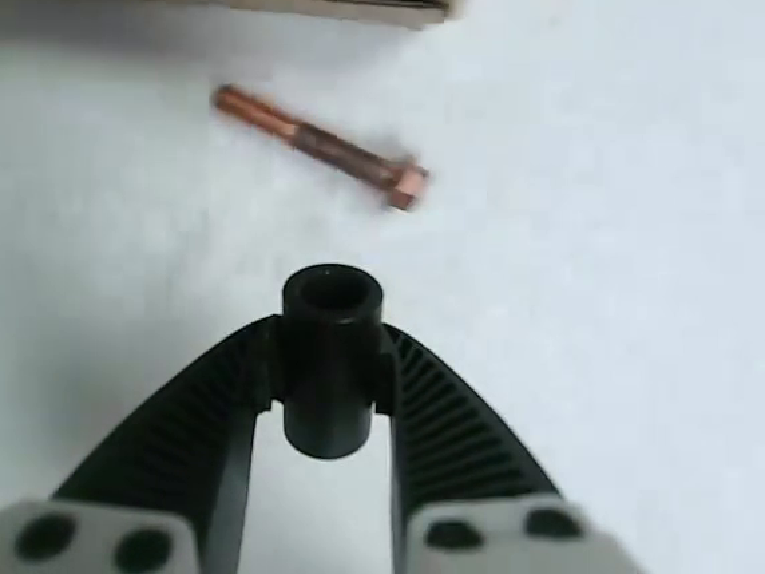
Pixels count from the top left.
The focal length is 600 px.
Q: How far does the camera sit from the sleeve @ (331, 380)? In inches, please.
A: 4.8
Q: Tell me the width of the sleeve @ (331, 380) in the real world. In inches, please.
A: 0.9
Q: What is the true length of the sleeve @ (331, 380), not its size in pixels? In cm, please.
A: 4.3
